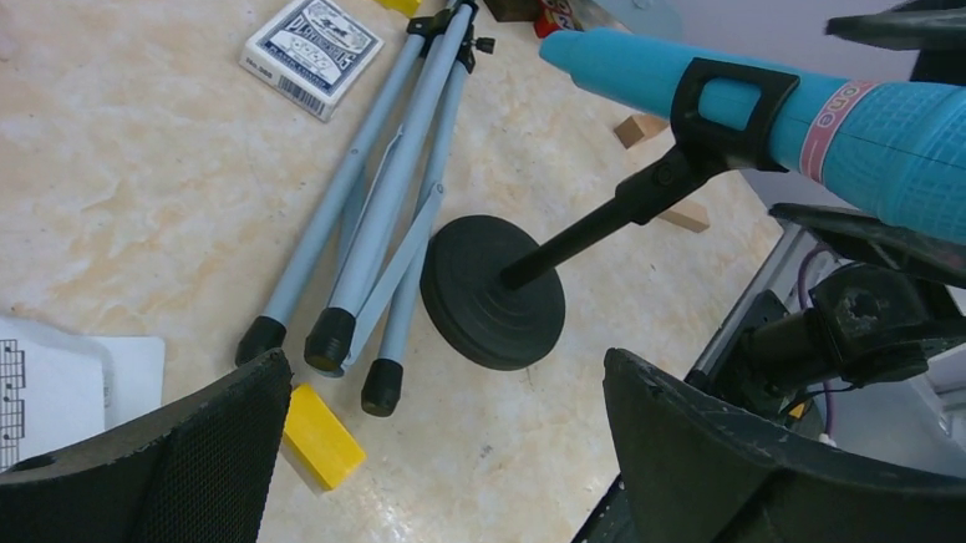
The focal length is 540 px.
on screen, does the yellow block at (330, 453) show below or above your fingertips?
The yellow block at (330, 453) appears below the fingertips in the shot.
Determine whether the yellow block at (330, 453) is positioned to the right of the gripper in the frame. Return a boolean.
false
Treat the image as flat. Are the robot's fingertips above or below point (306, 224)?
The robot's fingertips appear below point (306, 224) in the image.
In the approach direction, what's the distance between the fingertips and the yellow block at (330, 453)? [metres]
Looks like 0.029 metres.
